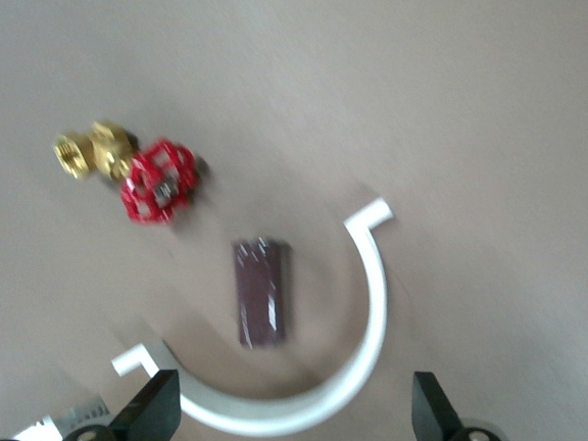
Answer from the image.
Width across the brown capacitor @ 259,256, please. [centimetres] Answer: around 2.5 cm
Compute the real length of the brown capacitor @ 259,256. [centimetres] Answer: around 6.3 cm
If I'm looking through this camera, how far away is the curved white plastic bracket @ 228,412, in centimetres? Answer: around 24.7 cm
